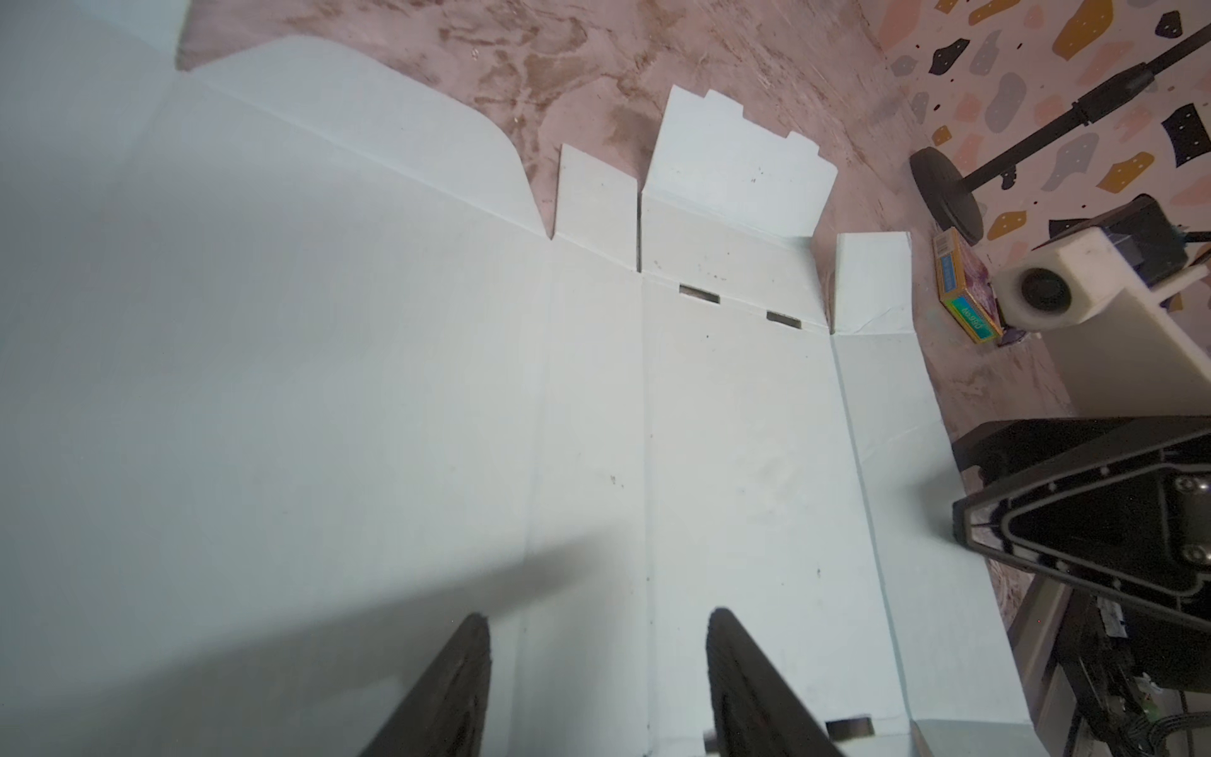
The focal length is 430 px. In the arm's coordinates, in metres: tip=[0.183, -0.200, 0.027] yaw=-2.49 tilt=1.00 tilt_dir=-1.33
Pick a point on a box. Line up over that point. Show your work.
Box: at (965, 293)
Spot straight below the gripper: (552, 639)
Gap right in the picture ≈ 0.357 m
Gap up in the picture ≈ 0.222 m
Picture right, in the arm's axes = (cos(yaw), sin(yaw)) = (cos(-2.49), sin(-2.49)) = (-0.795, -0.606)
Picture up, in the arm's axes = (-sin(yaw), cos(yaw)) = (0.606, -0.795)
Move = gap right × picture right + gap up × picture up = 0.357 × (-0.795, -0.606) + 0.222 × (0.606, -0.795) = (-0.149, -0.393) m
New position = tip + move = (0.183, -0.200) + (-0.149, -0.393) = (0.034, -0.593) m
Distance to move = √((-0.149)² + (-0.393)²) = 0.420 m
Lined up to begin with (within 0.02 m)? 0.420 ≥ 0.02, so no
